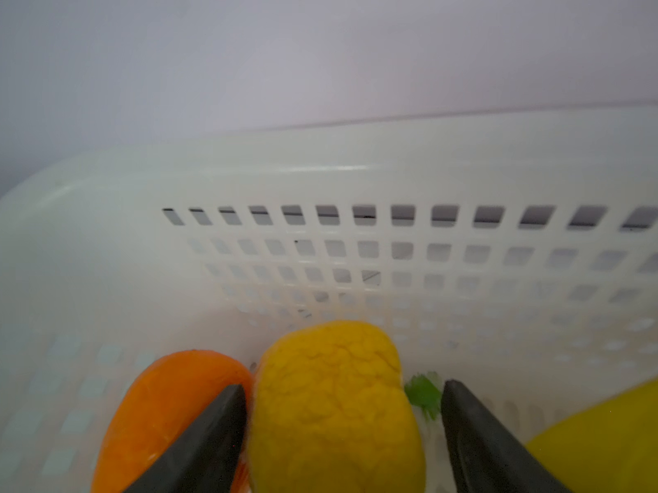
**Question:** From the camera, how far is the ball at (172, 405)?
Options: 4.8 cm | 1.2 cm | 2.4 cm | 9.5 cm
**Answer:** 9.5 cm

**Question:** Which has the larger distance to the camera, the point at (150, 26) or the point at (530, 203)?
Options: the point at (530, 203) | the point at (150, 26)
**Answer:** the point at (150, 26)

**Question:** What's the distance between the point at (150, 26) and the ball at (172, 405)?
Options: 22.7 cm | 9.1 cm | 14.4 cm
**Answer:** 14.4 cm

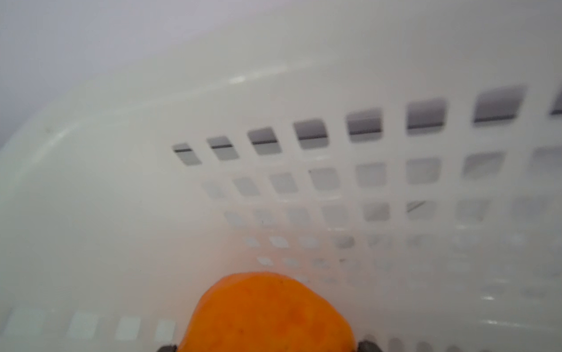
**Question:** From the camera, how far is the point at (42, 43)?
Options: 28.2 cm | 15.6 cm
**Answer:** 15.6 cm

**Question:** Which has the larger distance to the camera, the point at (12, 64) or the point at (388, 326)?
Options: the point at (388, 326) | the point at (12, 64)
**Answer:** the point at (12, 64)

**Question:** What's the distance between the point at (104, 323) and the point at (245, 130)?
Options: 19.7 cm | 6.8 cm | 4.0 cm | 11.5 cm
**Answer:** 6.8 cm

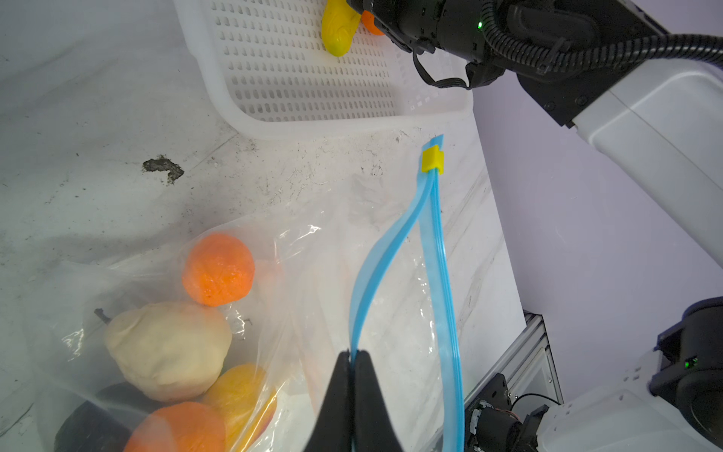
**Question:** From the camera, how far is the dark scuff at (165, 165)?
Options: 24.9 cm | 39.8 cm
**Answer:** 24.9 cm

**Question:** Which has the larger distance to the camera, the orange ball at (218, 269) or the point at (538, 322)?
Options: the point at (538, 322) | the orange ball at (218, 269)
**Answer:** the point at (538, 322)

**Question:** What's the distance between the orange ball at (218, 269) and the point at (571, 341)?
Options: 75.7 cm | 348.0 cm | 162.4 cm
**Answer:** 75.7 cm

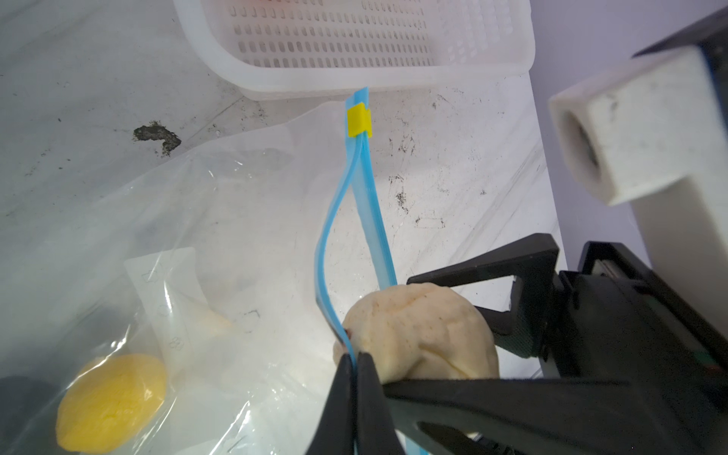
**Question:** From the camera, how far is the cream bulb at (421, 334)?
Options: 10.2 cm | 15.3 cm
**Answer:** 10.2 cm

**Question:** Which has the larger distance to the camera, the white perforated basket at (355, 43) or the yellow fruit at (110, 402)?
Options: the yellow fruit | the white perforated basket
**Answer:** the white perforated basket

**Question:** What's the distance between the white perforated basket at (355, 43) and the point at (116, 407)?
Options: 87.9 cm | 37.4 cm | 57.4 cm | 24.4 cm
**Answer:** 37.4 cm

